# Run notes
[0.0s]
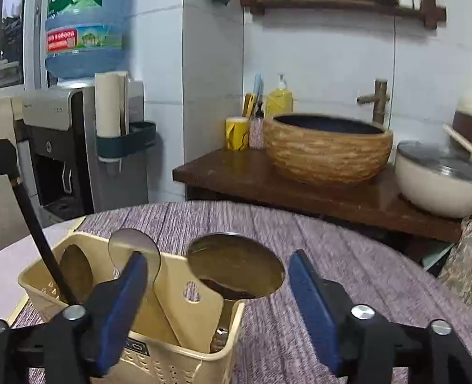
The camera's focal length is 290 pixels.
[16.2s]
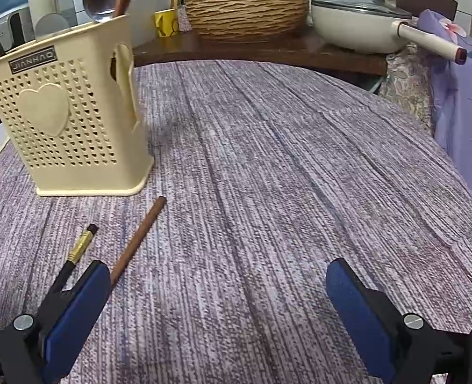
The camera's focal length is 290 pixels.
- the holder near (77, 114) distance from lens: 20.0 cm
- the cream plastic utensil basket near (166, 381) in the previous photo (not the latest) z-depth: 13.9 cm
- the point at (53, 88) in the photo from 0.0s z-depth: 70.3 cm
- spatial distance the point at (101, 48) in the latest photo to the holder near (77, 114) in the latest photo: 6.0 cm
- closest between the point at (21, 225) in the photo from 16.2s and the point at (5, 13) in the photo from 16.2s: the point at (21, 225) in the photo from 16.2s
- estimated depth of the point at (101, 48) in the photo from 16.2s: 16.9 cm
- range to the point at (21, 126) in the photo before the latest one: 76.4 cm
